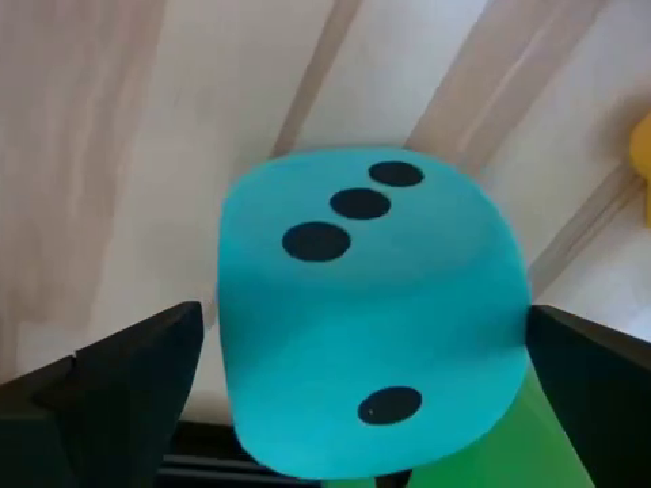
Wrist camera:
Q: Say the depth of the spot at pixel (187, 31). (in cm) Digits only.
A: 12.9
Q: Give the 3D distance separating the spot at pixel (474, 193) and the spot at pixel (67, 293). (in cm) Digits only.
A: 15.8
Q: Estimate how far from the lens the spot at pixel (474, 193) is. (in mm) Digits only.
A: 130
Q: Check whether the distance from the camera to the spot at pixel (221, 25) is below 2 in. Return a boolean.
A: False
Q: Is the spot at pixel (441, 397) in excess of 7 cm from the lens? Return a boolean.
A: True
